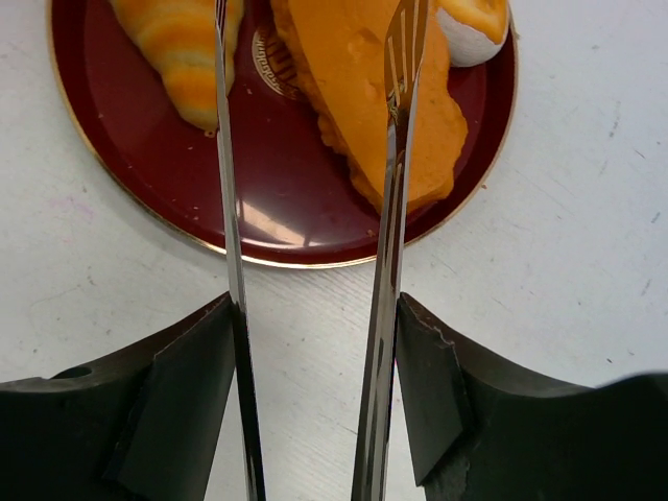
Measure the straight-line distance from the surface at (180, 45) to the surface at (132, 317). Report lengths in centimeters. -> 16.5
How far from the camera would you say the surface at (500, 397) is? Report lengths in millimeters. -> 57
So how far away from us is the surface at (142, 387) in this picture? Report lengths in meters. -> 0.073
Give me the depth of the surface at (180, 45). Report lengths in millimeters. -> 231
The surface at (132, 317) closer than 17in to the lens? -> yes
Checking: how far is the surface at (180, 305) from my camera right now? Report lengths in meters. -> 0.260
